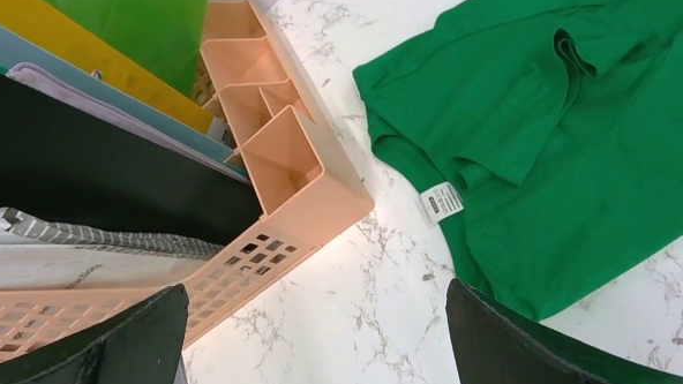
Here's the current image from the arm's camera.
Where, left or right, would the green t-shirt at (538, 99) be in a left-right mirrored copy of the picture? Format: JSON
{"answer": "left"}
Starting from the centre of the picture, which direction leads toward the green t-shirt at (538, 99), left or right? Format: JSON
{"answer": "right"}
